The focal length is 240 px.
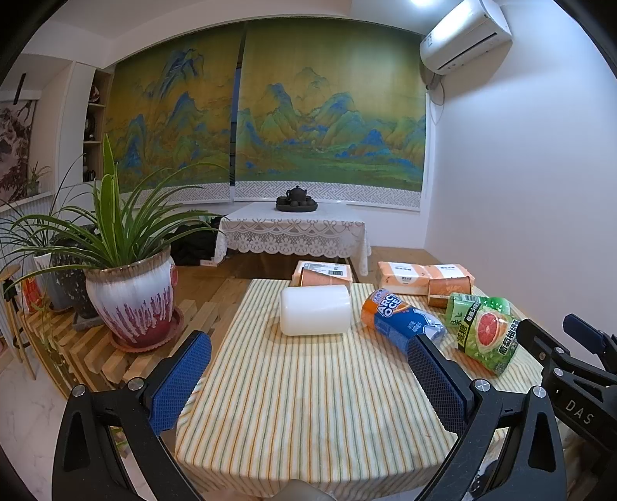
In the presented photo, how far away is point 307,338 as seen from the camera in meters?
0.342

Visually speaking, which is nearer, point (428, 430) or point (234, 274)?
point (428, 430)

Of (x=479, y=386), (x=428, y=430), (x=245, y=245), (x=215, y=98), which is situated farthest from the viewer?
(x=215, y=98)

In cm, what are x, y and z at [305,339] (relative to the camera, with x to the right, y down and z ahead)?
(-0.4, 13.2, 34.0)

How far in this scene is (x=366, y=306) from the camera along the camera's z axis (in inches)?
13.79

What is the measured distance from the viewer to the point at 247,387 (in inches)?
9.56

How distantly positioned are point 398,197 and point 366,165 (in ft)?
1.191

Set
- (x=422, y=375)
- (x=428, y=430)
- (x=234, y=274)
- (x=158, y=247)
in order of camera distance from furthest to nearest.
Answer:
(x=234, y=274)
(x=158, y=247)
(x=428, y=430)
(x=422, y=375)

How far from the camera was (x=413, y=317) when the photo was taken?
291 millimetres

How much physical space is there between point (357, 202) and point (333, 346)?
1.607 meters

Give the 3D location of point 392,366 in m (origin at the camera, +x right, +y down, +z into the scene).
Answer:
(0.115, 0.157, 0.283)

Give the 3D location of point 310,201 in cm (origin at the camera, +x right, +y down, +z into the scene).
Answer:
(1.3, -29.2, 139.9)

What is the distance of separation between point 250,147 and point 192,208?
693mm

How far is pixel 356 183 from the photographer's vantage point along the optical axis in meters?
1.764

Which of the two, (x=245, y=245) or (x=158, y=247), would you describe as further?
(x=245, y=245)

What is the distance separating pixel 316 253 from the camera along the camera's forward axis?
3.881 ft

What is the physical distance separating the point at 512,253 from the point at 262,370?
48.55 inches

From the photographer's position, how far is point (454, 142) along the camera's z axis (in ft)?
4.412

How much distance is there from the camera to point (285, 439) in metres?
0.179

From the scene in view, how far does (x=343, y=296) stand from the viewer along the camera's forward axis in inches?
13.00

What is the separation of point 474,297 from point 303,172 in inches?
62.62

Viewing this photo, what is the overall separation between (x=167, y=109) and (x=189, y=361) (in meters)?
2.264

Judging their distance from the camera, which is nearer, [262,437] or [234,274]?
[262,437]
